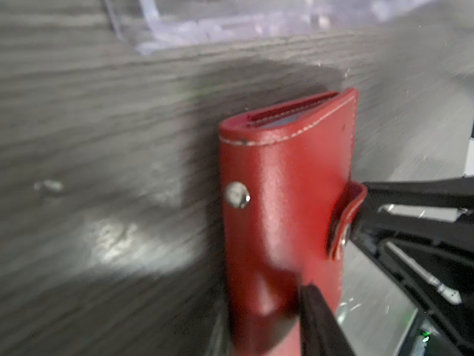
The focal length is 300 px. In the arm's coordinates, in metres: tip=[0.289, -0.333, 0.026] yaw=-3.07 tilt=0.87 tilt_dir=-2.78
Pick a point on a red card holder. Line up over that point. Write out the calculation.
Red card holder: at (292, 202)
Spot straight below the gripper: (256, 309)
Gap right in the image ≈ 0.004 m
Gap up in the image ≈ 0.037 m
Image right, in the arm's axes = (cos(yaw), sin(yaw)) = (cos(-3.07), sin(-3.07)) = (-0.997, -0.072)
Image up, in the arm's axes = (-sin(yaw), cos(yaw)) = (0.072, -0.997)
Move = gap right × image right + gap up × image up = 0.004 × (-0.997, -0.072) + 0.037 × (0.072, -0.997) = (-0.001, -0.037) m
New position = tip + move = (0.289, -0.333) + (-0.001, -0.037) = (0.288, -0.370) m
Distance to move = √((-0.001)² + (-0.037)²) = 0.037 m
Lined up before the move (within 0.02 m)? 0.037 ≥ 0.02, so no
